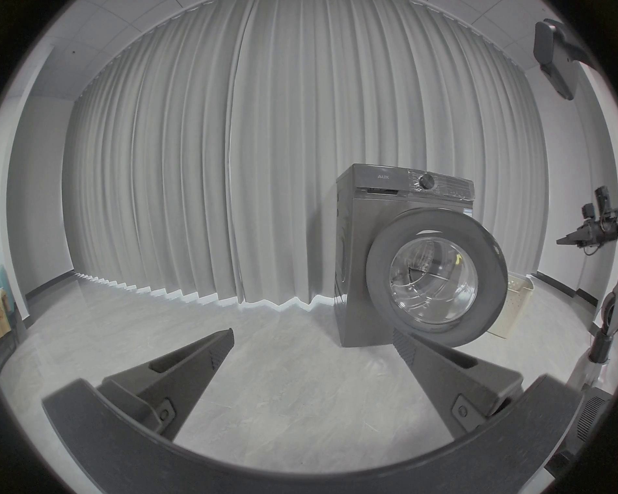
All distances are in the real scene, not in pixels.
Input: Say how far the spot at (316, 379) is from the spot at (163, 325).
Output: Roughly 40.1 inches in a straight line.
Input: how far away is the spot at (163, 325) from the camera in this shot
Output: Somewhere near 32.7 inches.
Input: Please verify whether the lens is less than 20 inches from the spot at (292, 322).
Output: no
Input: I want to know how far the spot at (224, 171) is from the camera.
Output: Looks like 35.9 inches.
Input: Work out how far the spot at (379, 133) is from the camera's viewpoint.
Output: Its depth is about 36.0 inches.
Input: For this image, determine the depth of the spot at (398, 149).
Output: I'd say 35.6 inches.
